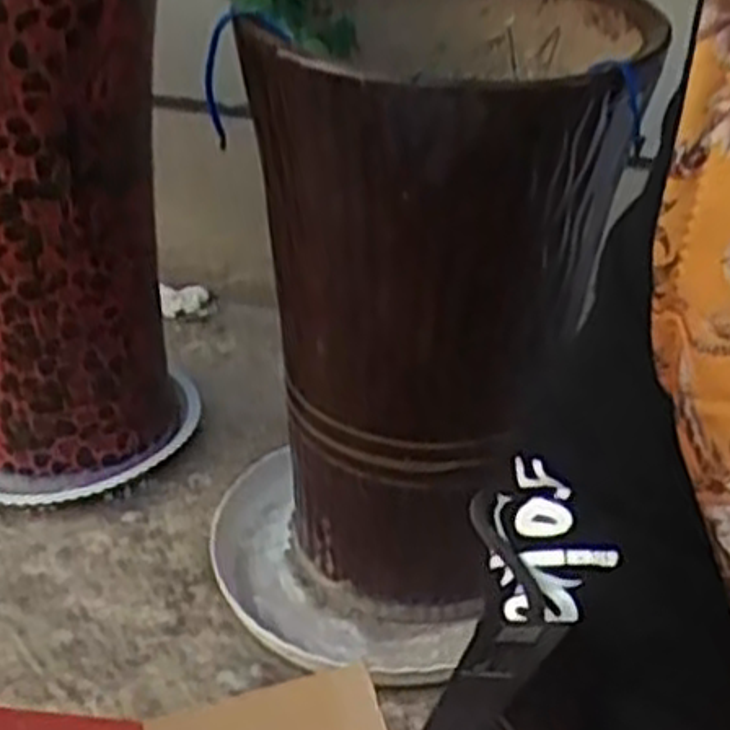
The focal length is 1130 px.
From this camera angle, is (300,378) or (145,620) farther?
(145,620)

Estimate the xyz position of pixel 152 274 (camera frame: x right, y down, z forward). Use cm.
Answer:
(-20.4, -8.7, 110.3)

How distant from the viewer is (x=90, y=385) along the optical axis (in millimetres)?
1060

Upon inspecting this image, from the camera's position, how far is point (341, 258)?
2.609ft

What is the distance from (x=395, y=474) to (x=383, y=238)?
213mm

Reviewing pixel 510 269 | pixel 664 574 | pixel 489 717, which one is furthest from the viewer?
pixel 510 269

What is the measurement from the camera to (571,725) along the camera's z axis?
0.877ft

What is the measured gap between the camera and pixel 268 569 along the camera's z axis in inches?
40.57

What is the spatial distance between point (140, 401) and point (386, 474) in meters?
0.346

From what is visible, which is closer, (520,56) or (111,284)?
(520,56)

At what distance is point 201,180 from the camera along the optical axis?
1.323 meters

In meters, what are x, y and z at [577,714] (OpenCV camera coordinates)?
(0.052, 0.086, 0.272)

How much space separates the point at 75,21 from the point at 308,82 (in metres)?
0.222

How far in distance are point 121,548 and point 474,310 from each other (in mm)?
459

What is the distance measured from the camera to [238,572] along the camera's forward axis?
102.0 cm

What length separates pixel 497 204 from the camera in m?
0.737

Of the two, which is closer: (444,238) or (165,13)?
(444,238)

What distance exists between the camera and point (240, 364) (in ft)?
4.289

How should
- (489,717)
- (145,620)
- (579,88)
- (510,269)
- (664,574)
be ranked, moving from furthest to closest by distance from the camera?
(145,620) → (510,269) → (579,88) → (664,574) → (489,717)

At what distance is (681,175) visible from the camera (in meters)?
0.243

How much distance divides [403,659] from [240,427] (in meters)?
0.377

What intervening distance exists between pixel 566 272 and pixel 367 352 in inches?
6.08

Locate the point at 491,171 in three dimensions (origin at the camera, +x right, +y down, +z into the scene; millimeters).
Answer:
(80, -122, 717)
